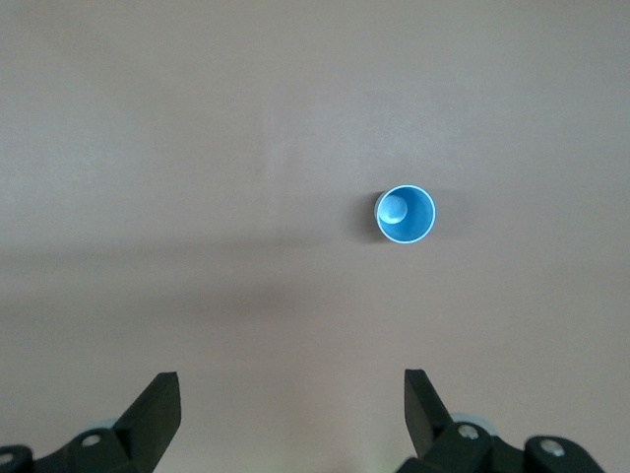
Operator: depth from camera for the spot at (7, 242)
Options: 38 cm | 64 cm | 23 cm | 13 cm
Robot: 64 cm
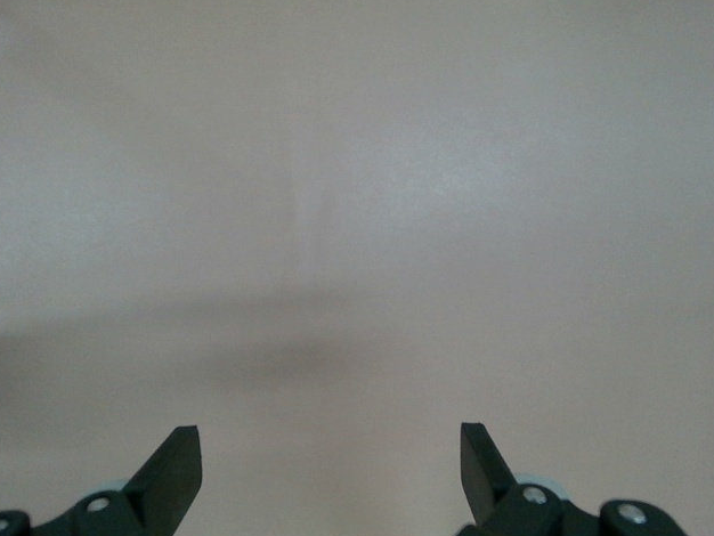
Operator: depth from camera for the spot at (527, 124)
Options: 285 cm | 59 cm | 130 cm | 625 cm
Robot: 59 cm
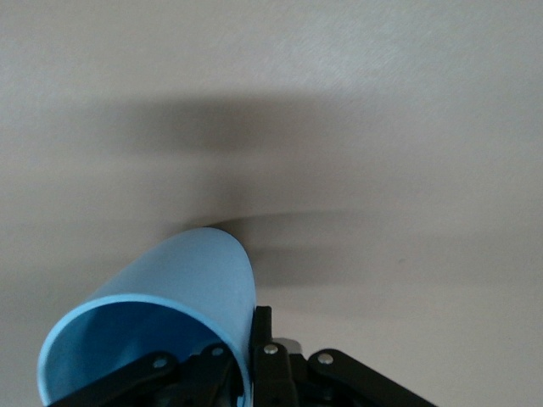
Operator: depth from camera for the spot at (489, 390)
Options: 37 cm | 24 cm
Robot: 24 cm
